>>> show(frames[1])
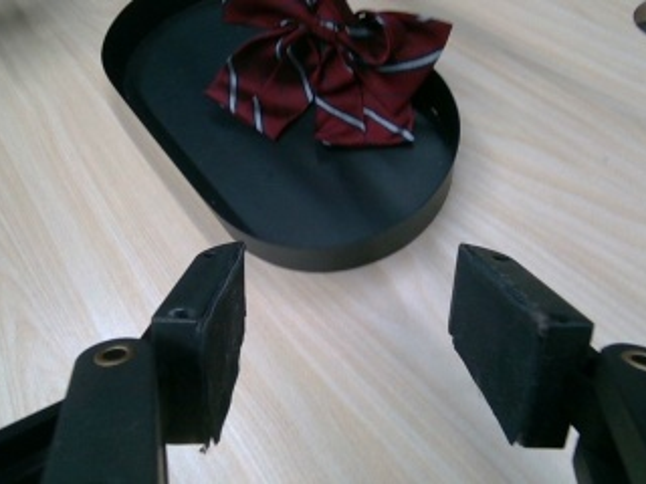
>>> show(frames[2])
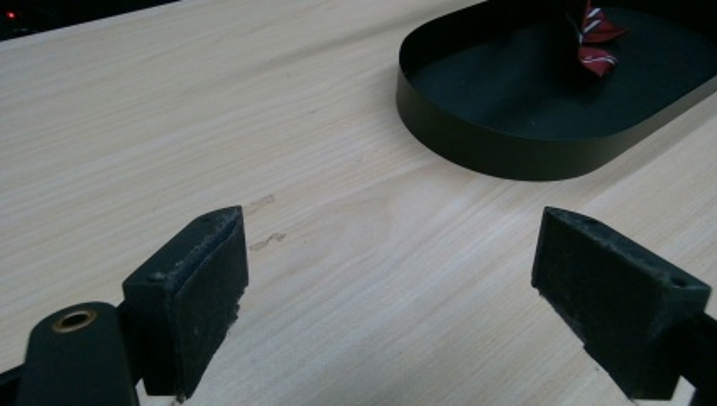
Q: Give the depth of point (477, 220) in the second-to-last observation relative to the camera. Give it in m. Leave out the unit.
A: 0.246
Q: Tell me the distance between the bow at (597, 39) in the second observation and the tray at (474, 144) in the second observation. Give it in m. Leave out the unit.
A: 0.196
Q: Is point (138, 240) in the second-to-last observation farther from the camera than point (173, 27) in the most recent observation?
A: no
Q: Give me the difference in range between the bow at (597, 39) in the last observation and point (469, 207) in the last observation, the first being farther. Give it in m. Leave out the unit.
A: 0.105
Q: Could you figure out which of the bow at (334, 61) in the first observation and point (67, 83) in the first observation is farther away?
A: point (67, 83) in the first observation
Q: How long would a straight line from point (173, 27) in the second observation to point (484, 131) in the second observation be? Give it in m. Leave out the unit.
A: 0.312
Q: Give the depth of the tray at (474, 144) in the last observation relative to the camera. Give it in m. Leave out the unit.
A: 0.204
